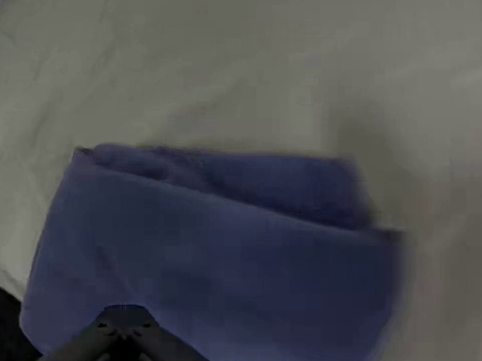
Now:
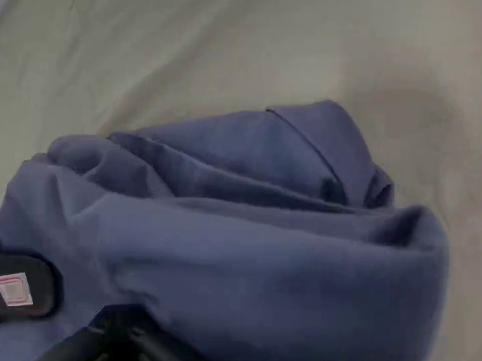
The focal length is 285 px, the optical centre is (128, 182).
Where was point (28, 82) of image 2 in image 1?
[48, 78]
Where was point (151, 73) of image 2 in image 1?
[191, 104]
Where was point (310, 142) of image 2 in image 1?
[315, 186]
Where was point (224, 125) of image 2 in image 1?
[256, 163]
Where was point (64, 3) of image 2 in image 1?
[90, 6]
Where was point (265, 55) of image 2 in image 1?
[290, 115]
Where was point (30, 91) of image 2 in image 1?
[52, 87]
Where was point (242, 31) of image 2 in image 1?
[274, 90]
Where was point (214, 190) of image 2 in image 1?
[246, 209]
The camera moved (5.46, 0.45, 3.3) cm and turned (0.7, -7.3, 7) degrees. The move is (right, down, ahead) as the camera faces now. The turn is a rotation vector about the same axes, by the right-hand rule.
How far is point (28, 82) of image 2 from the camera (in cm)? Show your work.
Same point in image 1: (48, 78)
Lens distortion: too large to triangulate
Depth: about 35.8 cm
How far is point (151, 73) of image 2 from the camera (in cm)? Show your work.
Same point in image 1: (191, 104)
Lens distortion: too large to triangulate
Depth: about 17.6 cm
